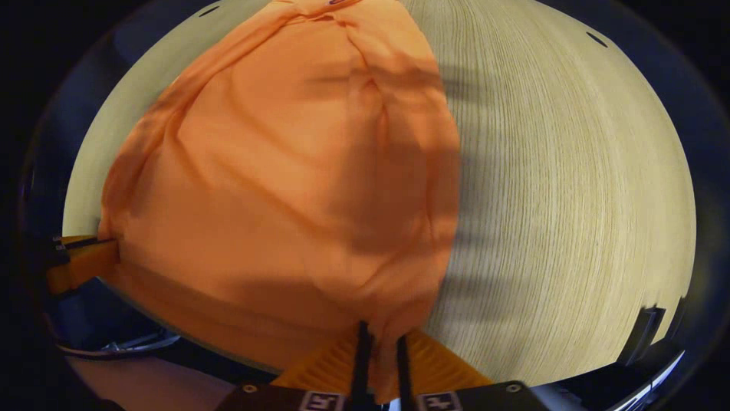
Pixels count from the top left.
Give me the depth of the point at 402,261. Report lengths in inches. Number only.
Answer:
5.4
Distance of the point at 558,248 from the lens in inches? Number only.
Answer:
5.3
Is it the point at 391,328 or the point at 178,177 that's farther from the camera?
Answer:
point at 178,177
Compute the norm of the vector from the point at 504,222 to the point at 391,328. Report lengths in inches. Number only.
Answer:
4.1
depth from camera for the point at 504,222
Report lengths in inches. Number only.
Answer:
5.6
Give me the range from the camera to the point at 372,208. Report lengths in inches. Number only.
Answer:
5.6
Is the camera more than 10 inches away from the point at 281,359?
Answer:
No.
